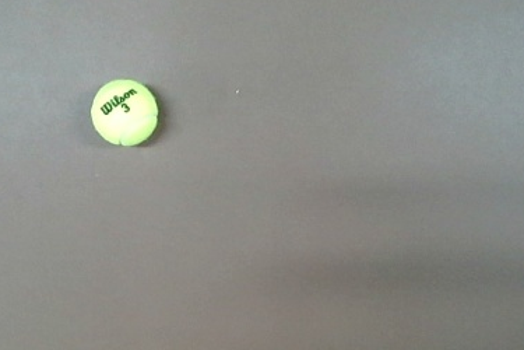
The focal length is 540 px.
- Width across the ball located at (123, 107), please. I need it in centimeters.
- Approximately 6.8 cm.
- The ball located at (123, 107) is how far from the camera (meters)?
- Depth: 0.543 m.
